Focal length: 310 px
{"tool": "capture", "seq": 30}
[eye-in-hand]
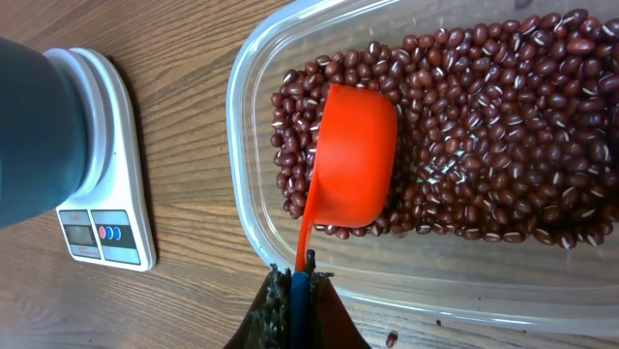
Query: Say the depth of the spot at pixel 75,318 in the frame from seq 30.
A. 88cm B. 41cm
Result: B.
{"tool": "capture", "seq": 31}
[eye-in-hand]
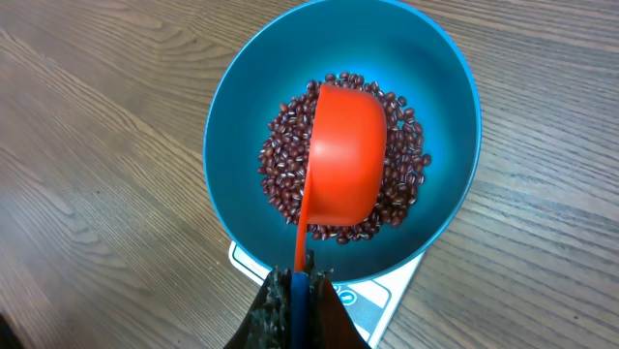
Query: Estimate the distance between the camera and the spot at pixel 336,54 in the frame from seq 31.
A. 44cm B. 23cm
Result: B.
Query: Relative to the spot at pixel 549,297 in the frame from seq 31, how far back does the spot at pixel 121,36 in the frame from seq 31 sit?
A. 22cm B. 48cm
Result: A.
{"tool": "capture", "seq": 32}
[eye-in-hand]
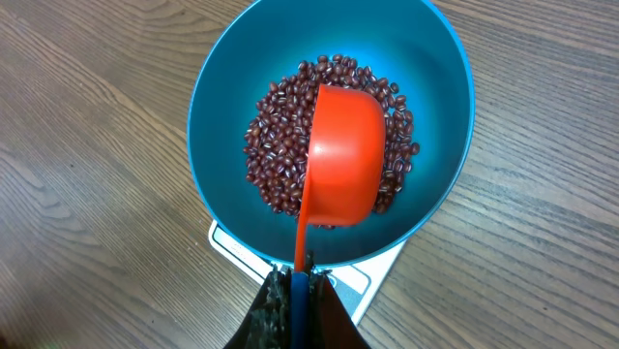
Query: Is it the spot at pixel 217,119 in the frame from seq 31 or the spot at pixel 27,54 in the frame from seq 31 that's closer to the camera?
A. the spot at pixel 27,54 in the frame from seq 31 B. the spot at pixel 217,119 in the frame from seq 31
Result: B.
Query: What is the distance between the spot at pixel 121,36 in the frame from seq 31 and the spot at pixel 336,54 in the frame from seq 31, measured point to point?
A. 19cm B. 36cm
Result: B.
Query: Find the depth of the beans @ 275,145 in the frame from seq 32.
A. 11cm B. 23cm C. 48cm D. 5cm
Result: B.
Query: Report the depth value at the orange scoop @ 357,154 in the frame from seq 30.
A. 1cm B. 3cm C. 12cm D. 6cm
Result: C.
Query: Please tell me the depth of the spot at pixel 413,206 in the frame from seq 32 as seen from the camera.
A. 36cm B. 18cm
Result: B.
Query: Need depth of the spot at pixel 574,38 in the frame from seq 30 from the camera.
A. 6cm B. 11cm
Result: B.
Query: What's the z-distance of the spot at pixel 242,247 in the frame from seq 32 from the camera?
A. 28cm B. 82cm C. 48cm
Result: A.
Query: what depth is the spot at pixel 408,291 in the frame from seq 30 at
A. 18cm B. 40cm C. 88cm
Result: A.
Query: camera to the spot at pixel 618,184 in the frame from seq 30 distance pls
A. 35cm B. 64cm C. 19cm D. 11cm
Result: D.
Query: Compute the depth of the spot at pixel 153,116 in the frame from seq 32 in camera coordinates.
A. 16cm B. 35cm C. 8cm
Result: B.
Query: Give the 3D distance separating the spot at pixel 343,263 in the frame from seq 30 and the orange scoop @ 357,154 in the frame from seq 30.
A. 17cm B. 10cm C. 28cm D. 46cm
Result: B.
